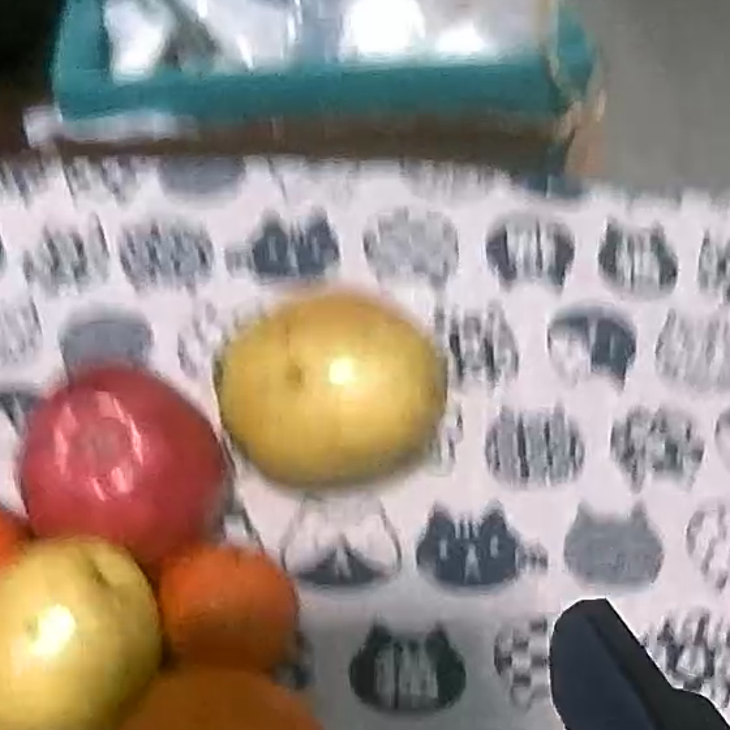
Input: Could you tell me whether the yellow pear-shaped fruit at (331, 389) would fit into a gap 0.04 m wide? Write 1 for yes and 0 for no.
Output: 0
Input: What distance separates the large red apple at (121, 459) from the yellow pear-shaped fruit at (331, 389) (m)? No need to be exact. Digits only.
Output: 0.07
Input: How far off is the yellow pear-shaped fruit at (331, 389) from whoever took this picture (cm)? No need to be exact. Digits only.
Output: 26
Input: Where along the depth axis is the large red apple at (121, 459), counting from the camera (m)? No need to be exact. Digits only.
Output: 0.25
